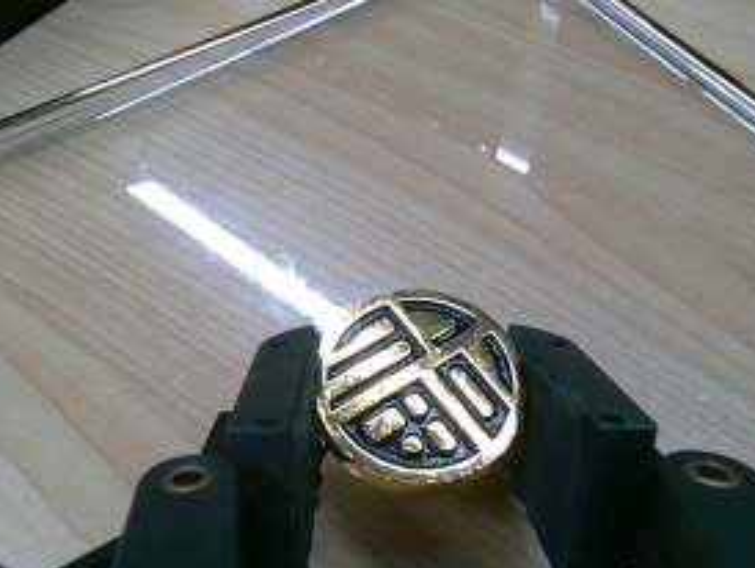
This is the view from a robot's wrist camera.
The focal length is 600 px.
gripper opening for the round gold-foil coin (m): 0.03
